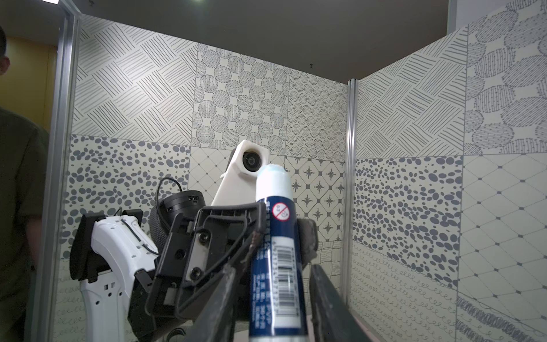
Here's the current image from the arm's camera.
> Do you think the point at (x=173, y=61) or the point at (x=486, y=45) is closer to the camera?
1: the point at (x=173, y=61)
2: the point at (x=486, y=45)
2
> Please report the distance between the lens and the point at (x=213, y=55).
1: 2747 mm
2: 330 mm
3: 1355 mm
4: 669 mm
4
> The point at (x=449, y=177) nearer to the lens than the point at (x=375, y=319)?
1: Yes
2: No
1
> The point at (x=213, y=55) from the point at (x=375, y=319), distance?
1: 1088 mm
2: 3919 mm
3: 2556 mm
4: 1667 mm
1
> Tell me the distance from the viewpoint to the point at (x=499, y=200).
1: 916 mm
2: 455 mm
2
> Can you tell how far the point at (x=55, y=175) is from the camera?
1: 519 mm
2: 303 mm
1
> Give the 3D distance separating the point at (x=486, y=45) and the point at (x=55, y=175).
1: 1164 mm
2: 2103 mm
1
